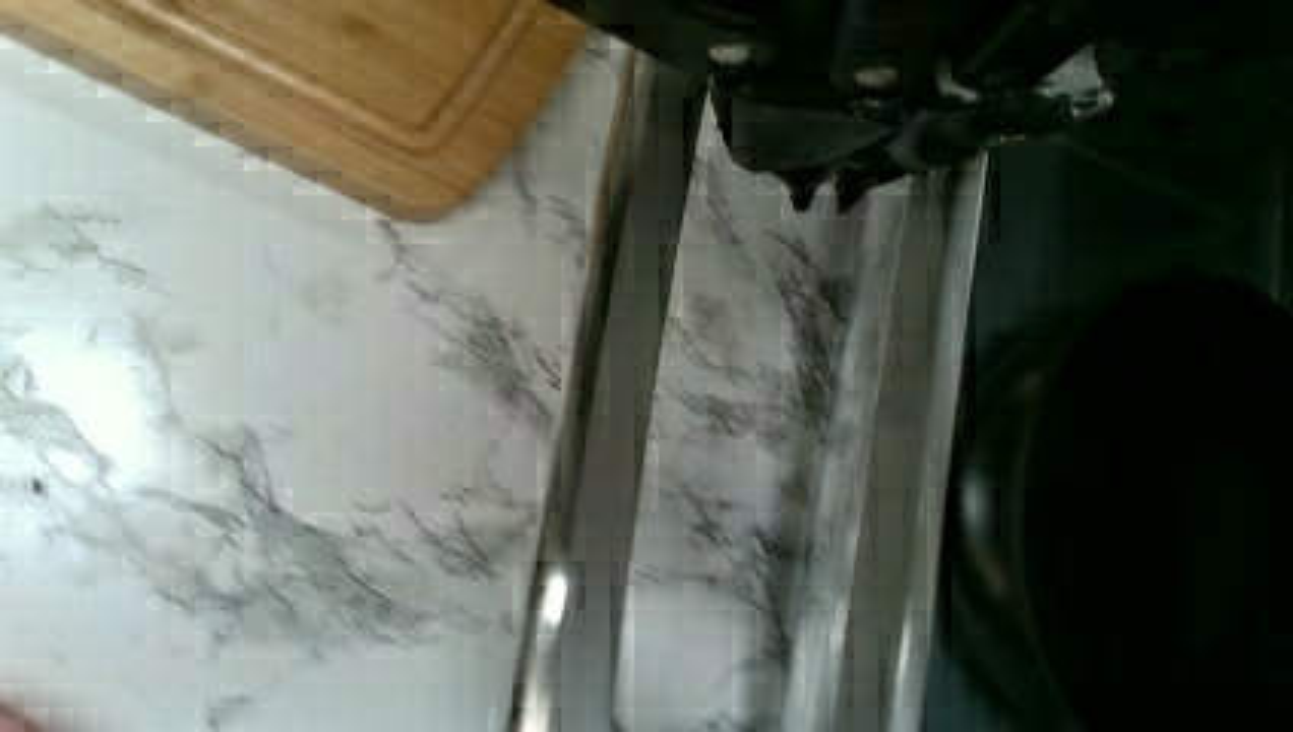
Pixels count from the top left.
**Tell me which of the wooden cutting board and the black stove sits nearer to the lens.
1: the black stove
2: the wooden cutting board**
2

